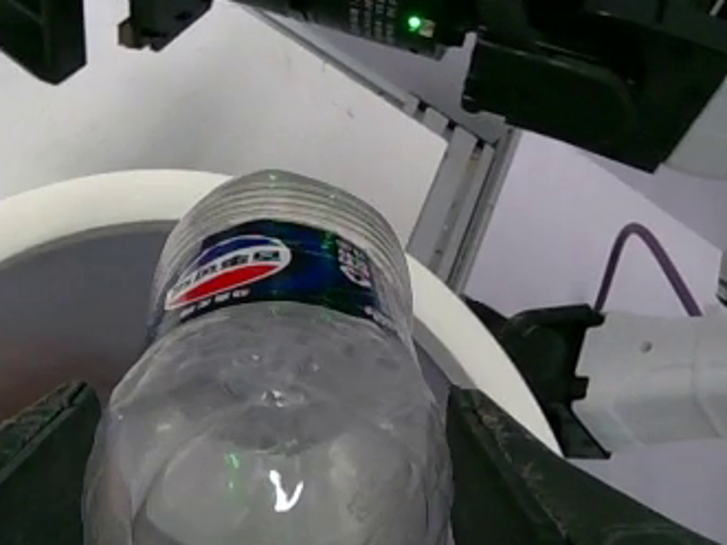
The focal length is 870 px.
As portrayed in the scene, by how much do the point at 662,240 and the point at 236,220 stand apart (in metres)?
0.68

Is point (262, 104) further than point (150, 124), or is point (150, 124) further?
point (262, 104)

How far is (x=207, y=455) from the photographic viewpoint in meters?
0.11

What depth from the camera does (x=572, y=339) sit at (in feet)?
1.60

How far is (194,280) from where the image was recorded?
158mm

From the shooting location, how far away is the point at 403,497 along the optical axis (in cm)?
12.1

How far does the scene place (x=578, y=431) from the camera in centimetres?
47.4

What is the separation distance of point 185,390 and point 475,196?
0.60m

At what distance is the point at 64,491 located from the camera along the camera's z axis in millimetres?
122

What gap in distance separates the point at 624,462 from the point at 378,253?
548 millimetres

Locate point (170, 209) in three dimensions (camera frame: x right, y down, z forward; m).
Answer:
(-0.060, -0.019, 0.263)

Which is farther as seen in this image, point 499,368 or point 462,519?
point 499,368

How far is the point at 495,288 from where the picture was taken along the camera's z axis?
678mm

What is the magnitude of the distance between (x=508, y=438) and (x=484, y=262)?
572 mm

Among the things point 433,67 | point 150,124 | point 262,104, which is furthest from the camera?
point 433,67

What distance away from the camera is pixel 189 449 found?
11.5cm

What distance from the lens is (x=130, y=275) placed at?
11.82 inches

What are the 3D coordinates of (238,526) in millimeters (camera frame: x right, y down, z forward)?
(-16, 32, 108)

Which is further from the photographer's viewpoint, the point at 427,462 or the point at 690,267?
the point at 690,267

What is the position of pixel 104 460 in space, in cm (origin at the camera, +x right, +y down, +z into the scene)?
(-3.8, 2.7, 12.3)

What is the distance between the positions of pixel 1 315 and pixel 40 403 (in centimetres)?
16.6

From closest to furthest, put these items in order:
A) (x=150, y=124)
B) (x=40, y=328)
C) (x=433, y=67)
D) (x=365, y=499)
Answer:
(x=365, y=499)
(x=40, y=328)
(x=150, y=124)
(x=433, y=67)
